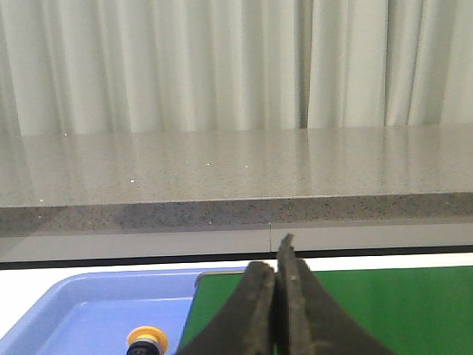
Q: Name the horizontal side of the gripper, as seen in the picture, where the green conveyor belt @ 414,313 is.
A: right
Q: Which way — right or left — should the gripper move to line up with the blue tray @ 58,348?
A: left
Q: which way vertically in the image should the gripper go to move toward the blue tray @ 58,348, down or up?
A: down
